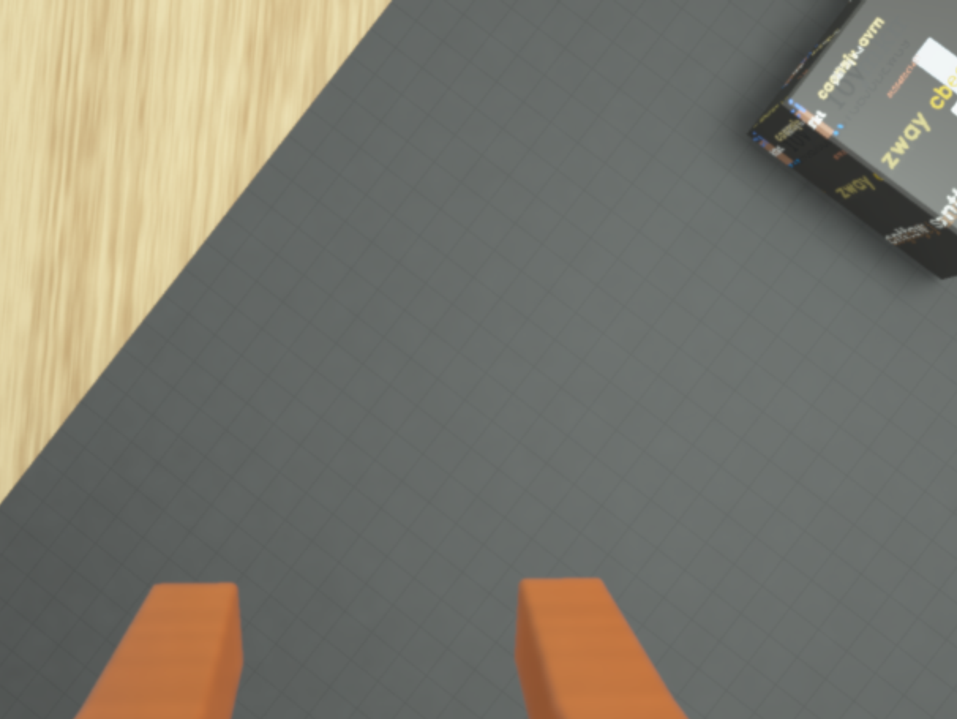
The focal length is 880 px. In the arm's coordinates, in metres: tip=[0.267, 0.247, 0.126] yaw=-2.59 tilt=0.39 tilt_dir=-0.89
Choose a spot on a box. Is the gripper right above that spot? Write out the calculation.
Box: at (932, 122)
Going straight down, the gripper lands at: (406, 495)
Offset right in the image ≈ 0.130 m
Offset up in the image ≈ 0.091 m
Image right, in the arm's axes = (cos(yaw), sin(yaw)) = (cos(-2.59), sin(-2.59)) = (-0.852, -0.524)
Image up, in the arm's axes = (-sin(yaw), cos(yaw)) = (0.524, -0.852)
Move = offset right × image right + offset up × image up = 0.130 × (-0.852, -0.524) + 0.091 × (0.524, -0.852) = (-0.063, -0.146) m
New position = tip + move = (0.267, 0.247) + (-0.063, -0.146) = (0.204, 0.101) m
Length of the move = √((-0.063)² + (-0.146)²) = 0.159 m
Lined up (within 0.02 m)? 0.159 ≥ 0.02, so no
